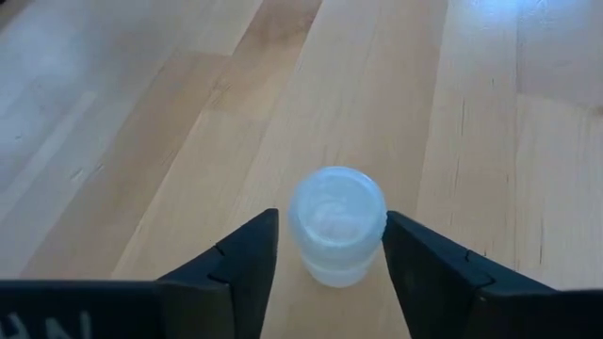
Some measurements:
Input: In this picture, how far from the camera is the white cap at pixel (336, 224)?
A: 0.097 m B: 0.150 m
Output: A
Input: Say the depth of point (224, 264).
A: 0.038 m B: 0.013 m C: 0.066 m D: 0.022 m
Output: C
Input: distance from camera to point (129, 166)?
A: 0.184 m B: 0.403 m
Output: A
